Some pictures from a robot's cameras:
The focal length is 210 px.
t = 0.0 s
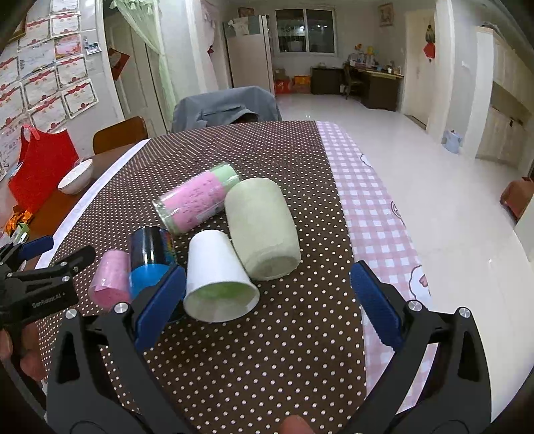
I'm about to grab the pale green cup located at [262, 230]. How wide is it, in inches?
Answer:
2.8 inches.
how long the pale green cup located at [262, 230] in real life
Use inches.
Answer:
4.8 inches.
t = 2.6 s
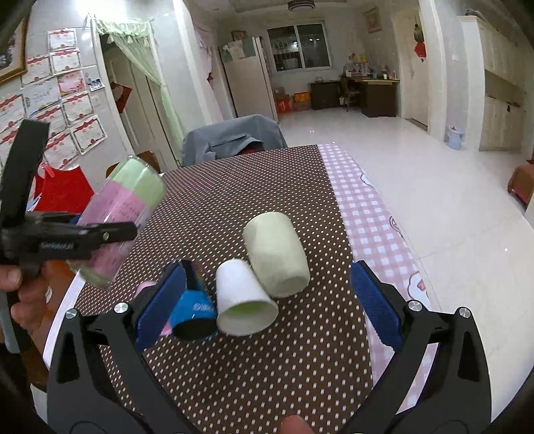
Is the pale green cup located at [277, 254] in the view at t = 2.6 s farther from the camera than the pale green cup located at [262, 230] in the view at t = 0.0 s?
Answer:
Yes.
